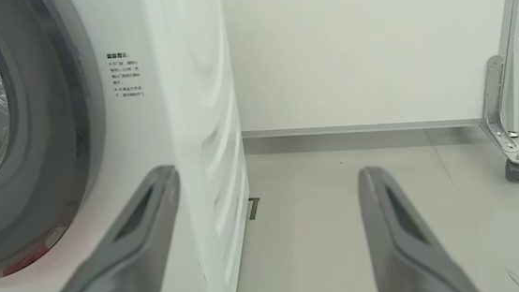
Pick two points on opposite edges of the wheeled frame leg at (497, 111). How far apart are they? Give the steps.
Physical size ~ 25.9 cm
Endpoints: (486, 70), (516, 182)
Apparent size = sqrt((516 - 486)**2 + (182 - 70)**2) = 116 px
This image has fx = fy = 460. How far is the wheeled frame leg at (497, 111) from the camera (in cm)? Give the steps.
Depth = focal length * physical size / apparent size = 460 * 25.9 / 116 = 102.7 cm
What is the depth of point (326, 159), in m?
1.168
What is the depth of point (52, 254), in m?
0.556
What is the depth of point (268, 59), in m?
1.037
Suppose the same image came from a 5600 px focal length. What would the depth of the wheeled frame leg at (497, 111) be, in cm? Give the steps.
Depth = focal length * physical size / apparent size = 5600 * 25.9 / 116 = 1250.3 cm
